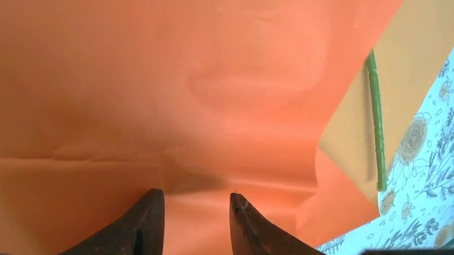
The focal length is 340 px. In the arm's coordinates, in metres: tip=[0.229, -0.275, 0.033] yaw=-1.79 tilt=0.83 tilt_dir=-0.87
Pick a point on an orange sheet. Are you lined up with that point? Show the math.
Orange sheet: pixel (92, 74)
Spot straight below the gripper: (177, 188)
Error right in the image: about -0.036 m
Error up in the image: about 0.053 m
Image right, in the arm's axes = (cos(yaw), sin(yaw)) = (cos(-1.79), sin(-1.79)) = (-0.217, -0.976)
Image up, in the arm's axes = (-sin(yaw), cos(yaw)) = (0.976, -0.217)
Move = error right * image right + error up * image up = -0.036 * (-0.217, -0.976) + 0.053 * (0.976, -0.217) = (0.060, 0.024) m
Target = tip + move = (0.229, -0.275) + (0.060, 0.024) = (0.289, -0.251) m
Distance to move = sqrt(0.060^2 + 0.024^2) = 0.065 m
Lined up (within 0.02 m)? 0.065 >= 0.02, so no
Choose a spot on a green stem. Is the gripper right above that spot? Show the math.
Green stem: pixel (370, 62)
Spot straight below the gripper: (177, 188)
Error right in the image: about 0.145 m
Error up in the image: about 0.058 m
Image right, in the arm's axes = (cos(yaw), sin(yaw)) = (cos(-1.79), sin(-1.79)) = (-0.217, -0.976)
Image up, in the arm's axes = (-sin(yaw), cos(yaw)) = (0.976, -0.217)
Move = error right * image right + error up * image up = 0.145 * (-0.217, -0.976) + 0.058 * (0.976, -0.217) = (0.025, -0.154) m
Target = tip + move = (0.229, -0.275) + (0.025, -0.154) = (0.254, -0.429) m
Distance to move = sqrt(0.025^2 + (-0.154)^2) = 0.156 m
Lined up (within 0.02 m)? 0.156 >= 0.02, so no
